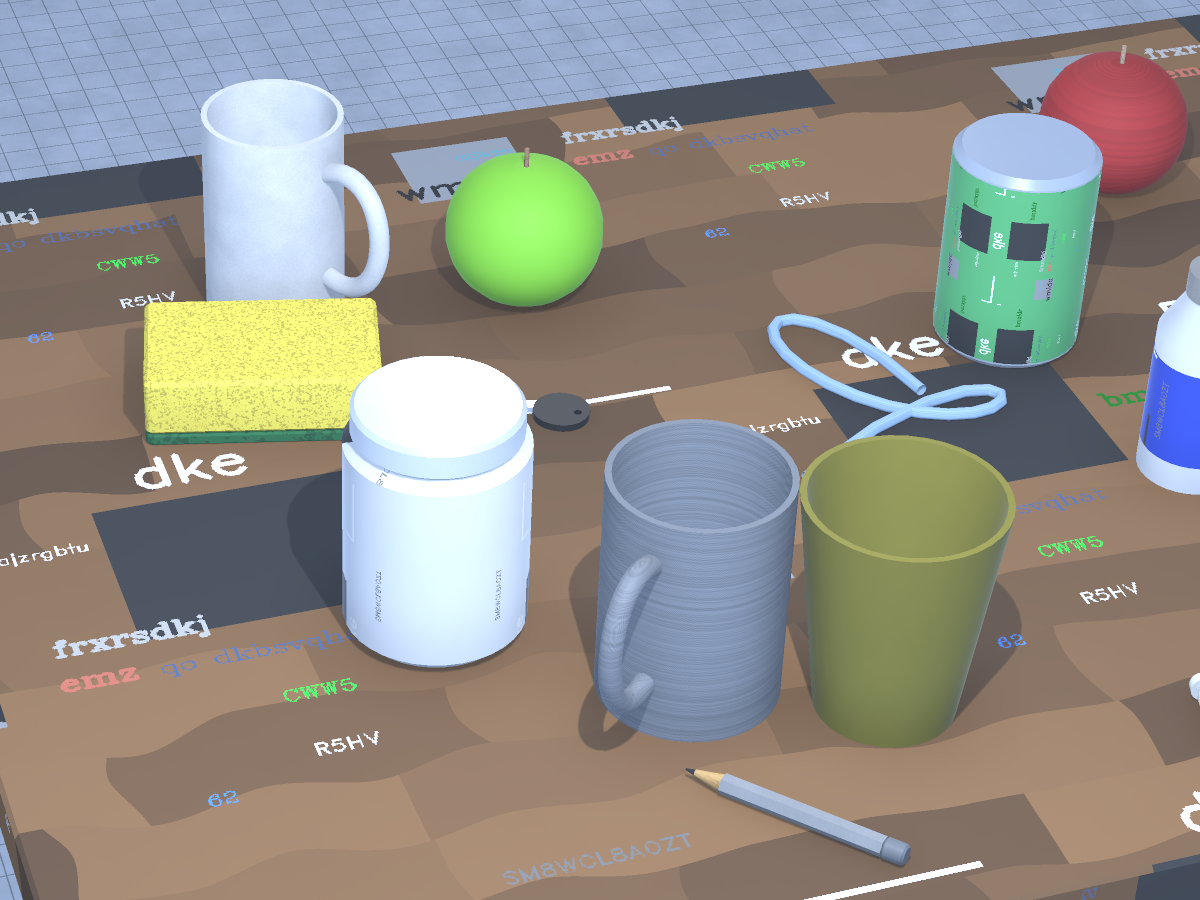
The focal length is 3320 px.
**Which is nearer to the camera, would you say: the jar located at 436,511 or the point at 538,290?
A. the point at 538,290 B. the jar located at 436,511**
B. the jar located at 436,511

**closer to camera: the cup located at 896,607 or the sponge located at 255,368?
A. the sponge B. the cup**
B. the cup

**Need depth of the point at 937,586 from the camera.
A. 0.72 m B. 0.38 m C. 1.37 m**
C. 1.37 m

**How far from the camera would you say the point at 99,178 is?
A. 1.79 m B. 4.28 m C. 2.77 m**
A. 1.79 m

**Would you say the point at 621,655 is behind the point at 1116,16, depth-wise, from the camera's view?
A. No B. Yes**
A. No

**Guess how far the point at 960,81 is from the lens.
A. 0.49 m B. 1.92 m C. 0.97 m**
B. 1.92 m

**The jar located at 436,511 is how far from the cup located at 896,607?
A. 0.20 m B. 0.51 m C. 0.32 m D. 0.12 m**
A. 0.20 m

